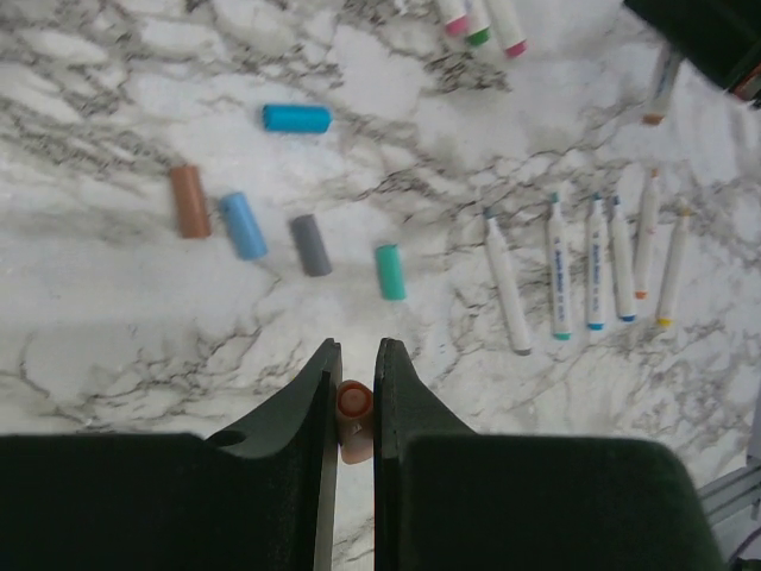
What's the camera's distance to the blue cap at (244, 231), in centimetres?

Close to 21.1cm.

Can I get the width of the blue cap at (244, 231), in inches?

It's about 0.5in across.

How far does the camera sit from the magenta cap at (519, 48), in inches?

Roughly 11.3in from the viewpoint.

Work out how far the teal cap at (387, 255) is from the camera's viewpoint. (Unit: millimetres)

It's 259mm away.

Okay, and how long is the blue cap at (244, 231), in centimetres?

Approximately 3.0cm.

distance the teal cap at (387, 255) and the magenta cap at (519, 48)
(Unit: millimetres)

That's roughly 158mm.

